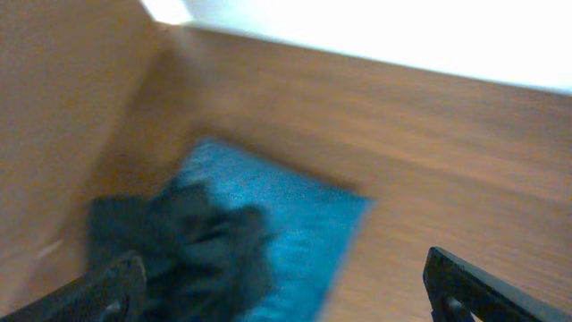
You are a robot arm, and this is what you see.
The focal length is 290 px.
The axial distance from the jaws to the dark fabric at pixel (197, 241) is 17.2cm.
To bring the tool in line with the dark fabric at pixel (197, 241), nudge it left.
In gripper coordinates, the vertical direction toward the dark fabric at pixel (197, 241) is down.
